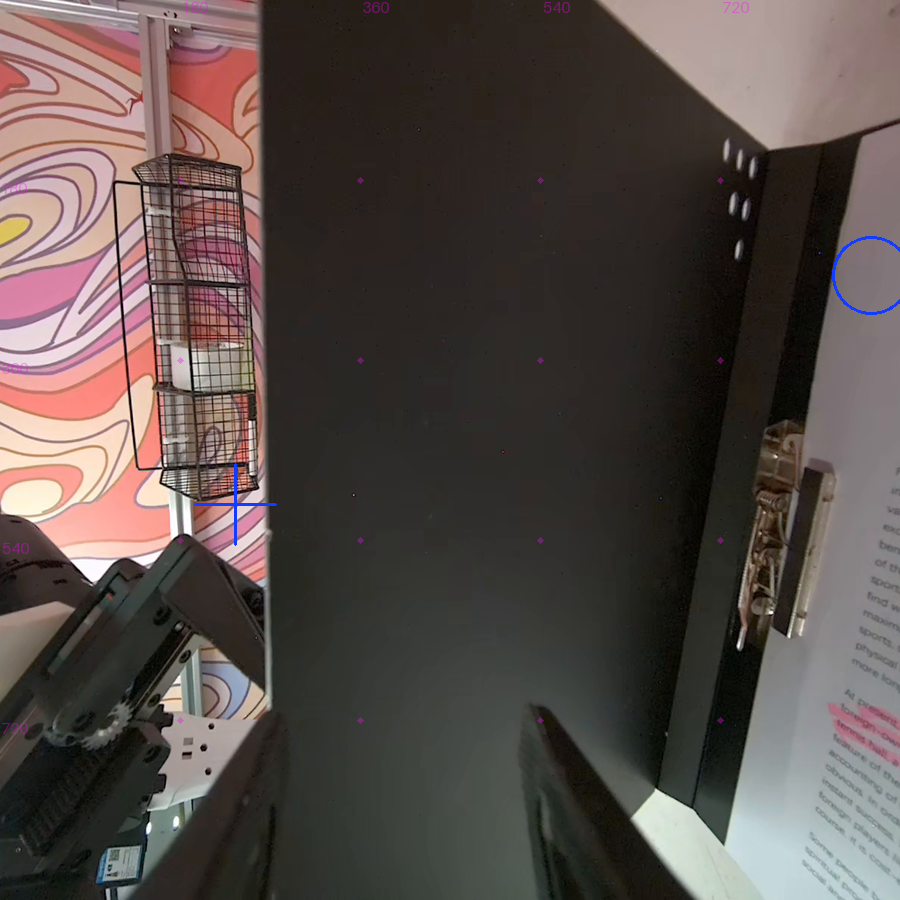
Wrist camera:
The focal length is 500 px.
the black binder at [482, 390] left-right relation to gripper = right
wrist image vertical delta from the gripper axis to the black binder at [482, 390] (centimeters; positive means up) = 4.4
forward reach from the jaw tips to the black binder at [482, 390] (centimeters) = 5.3
